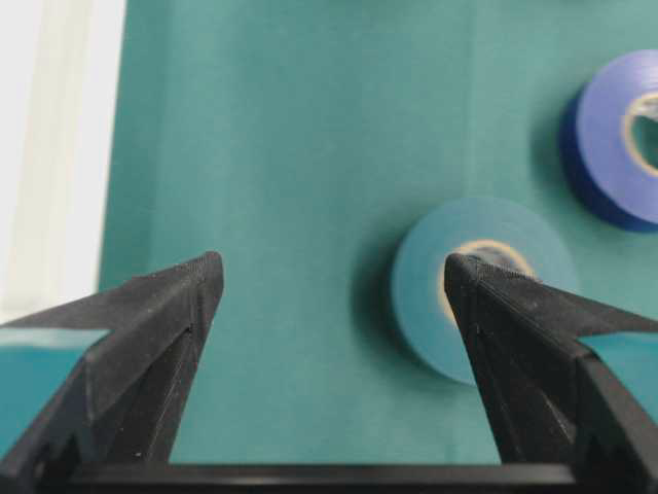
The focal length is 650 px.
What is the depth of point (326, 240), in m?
0.25
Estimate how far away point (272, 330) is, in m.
0.24
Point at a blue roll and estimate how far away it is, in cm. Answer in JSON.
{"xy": [613, 179], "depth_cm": 25.4}
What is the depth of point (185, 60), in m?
0.26
